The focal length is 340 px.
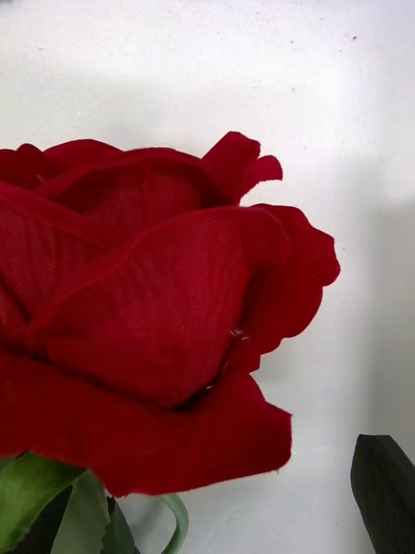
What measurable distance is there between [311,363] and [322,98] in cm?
9.6

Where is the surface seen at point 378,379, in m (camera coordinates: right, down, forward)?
(0.069, 0.040, 0.133)

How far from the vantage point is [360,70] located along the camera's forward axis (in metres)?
0.12

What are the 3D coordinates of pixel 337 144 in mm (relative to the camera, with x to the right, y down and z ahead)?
(49, -48, 122)

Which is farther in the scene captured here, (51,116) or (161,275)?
(51,116)

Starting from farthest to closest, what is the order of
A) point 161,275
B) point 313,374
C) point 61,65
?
point 313,374
point 61,65
point 161,275

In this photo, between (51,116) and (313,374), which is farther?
(313,374)

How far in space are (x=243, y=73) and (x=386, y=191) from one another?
68mm

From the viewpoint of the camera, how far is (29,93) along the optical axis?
0.351ft

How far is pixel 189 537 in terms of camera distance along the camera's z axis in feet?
0.42

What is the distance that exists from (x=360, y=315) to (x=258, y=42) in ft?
0.34

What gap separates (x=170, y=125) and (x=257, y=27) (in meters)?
0.04

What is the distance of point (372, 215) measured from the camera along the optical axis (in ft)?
0.41

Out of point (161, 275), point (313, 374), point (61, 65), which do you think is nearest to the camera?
point (161, 275)

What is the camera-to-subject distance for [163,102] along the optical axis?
11.3 cm

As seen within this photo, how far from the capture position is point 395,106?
4.86 inches

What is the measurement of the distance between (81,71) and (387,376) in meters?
0.16

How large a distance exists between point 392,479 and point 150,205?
8.2 centimetres

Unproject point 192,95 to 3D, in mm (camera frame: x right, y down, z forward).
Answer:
(-4, -61, 114)

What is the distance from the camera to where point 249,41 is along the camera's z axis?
114mm

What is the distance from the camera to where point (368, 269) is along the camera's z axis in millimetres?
128

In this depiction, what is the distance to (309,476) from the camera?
0.13 m
